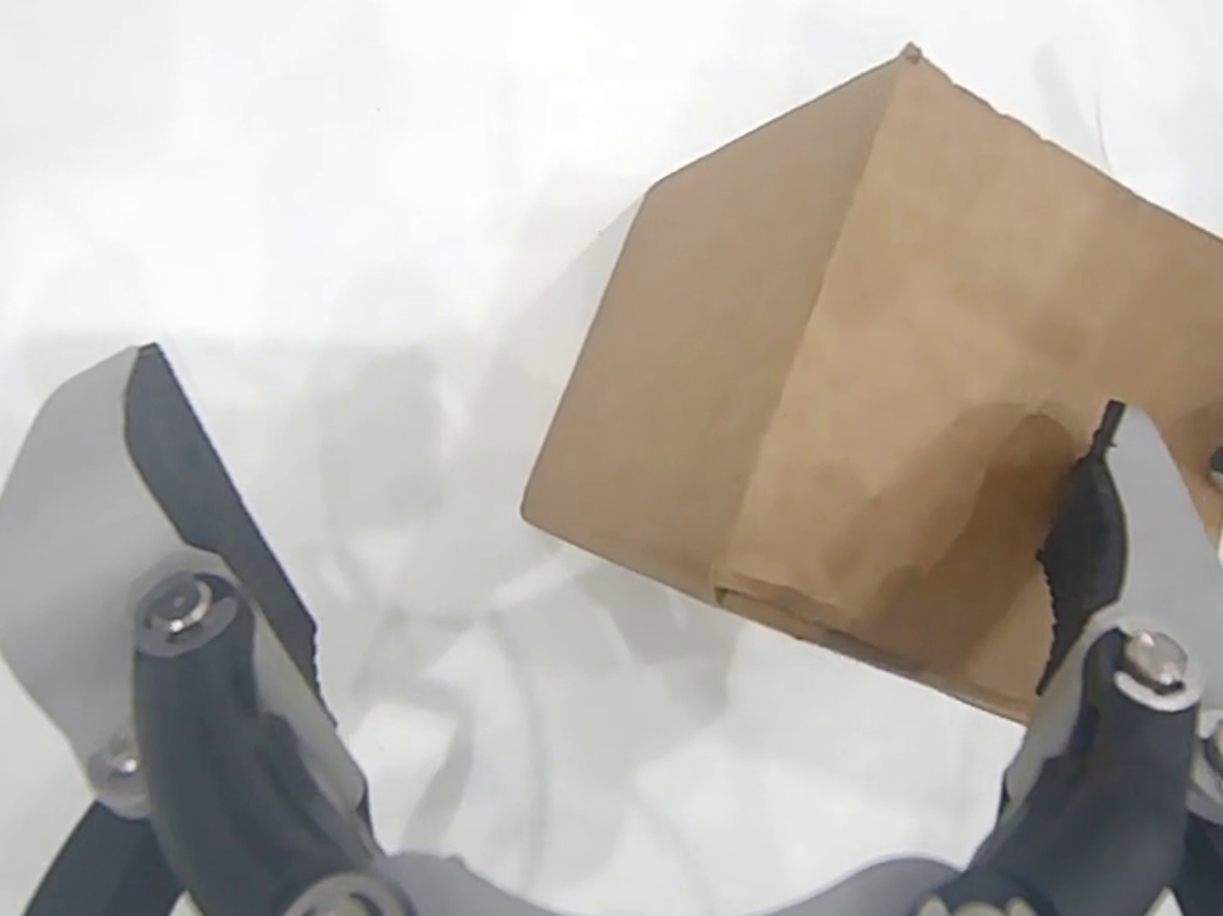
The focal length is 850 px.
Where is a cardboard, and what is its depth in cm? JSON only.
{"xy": [867, 329], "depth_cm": 11.0}
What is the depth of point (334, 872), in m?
0.063
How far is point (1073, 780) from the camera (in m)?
0.069
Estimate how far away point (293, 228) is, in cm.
15.6
